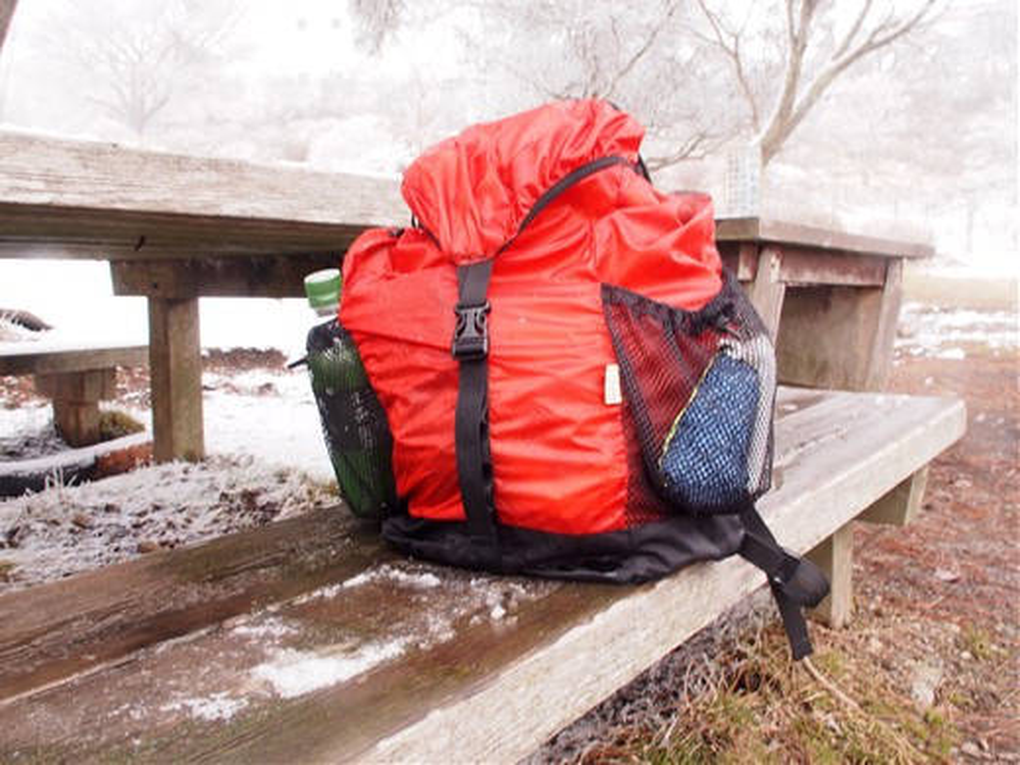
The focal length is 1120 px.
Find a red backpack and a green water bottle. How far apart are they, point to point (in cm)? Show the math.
Red backpack: pixel (567, 363), depth: about 89.5 cm
Green water bottle: pixel (348, 407), depth: about 102.2 cm
Offset across the image: about 19.7 cm
Depth offset = 102.2 - 89.5 = 12.7 cm
Straight-line distance = sqrt(offset across the image^2 + depth offset^2) = sqrt(19.7^2 + 12.7^2) = 23.4 cm
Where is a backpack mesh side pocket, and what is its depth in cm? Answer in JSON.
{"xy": [697, 397], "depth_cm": 91.8}
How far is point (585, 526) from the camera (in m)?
0.91
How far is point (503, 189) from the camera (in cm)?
95.1
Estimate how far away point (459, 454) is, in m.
0.92
